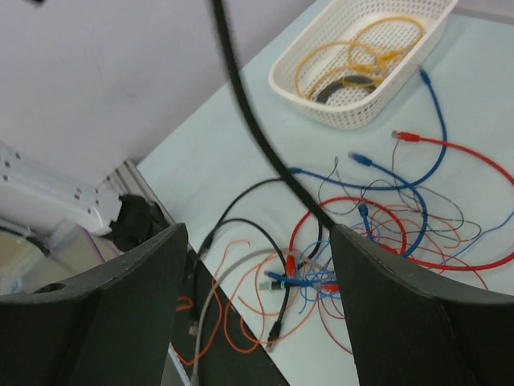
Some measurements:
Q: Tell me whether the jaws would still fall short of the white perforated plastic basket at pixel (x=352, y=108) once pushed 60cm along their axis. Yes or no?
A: No
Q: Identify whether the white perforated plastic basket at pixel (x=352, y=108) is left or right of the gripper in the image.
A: right
